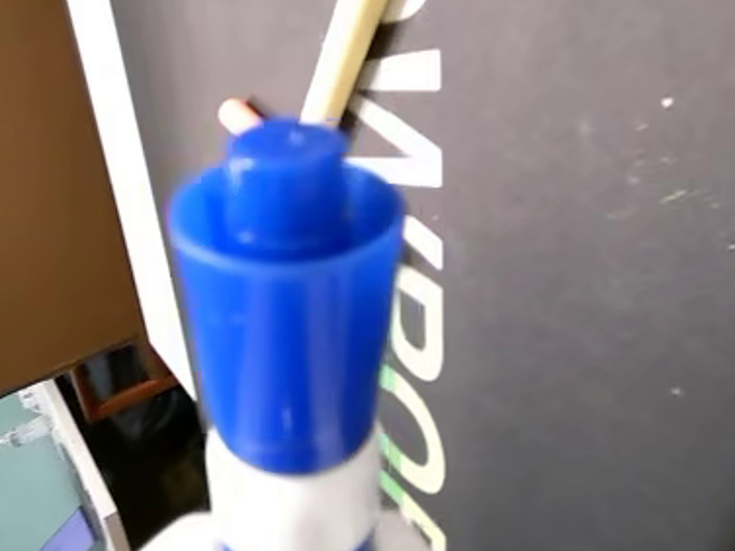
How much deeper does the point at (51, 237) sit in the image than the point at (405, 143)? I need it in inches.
12.9in
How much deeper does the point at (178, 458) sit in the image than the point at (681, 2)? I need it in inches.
79.5in
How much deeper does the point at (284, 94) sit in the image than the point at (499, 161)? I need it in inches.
2.3in
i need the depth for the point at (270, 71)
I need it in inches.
7.5in
